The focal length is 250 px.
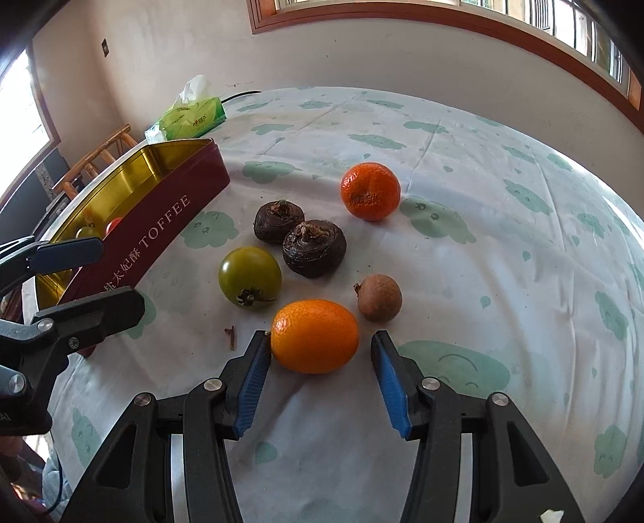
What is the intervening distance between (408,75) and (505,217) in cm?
73.7

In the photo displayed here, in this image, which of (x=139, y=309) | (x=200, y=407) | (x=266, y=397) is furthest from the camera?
(x=266, y=397)

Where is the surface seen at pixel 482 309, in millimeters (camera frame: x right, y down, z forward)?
(101, 22, 129)

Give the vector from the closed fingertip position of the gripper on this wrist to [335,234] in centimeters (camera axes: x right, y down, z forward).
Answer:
(0.8, -5.9, 1.7)

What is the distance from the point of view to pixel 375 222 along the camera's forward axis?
0.178 m

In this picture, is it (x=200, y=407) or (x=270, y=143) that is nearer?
(x=200, y=407)

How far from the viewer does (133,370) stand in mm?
124

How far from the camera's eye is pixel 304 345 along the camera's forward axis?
0.100 meters

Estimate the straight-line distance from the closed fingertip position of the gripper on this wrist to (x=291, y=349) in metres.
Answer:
0.031

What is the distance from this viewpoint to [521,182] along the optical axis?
0.204 metres

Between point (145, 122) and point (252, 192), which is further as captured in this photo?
point (145, 122)

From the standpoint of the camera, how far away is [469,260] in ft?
0.492

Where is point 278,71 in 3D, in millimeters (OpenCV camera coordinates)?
(-173, -839, 762)

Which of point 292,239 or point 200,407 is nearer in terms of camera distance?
point 200,407

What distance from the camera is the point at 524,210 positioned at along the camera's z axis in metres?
0.177

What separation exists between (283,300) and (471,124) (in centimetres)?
40.8

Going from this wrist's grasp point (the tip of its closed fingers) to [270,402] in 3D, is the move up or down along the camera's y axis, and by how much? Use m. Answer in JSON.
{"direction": "down", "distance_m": 0.029}

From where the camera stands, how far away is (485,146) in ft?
0.835

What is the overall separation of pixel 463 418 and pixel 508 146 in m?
0.396

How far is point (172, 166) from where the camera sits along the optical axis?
0.271 metres

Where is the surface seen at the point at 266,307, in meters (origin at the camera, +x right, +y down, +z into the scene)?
(-0.032, 0.020, 0.145)

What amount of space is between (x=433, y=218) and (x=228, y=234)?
162 millimetres

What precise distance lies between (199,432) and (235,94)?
1.346 metres

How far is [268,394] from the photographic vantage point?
0.114 meters

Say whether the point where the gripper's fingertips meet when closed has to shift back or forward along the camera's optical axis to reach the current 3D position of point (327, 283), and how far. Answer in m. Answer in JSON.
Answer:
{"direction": "forward", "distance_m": 0.022}

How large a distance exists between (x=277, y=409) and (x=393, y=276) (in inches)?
4.05

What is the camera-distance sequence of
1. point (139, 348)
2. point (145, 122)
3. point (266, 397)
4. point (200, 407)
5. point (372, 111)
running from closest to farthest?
point (200, 407) < point (266, 397) < point (139, 348) < point (372, 111) < point (145, 122)
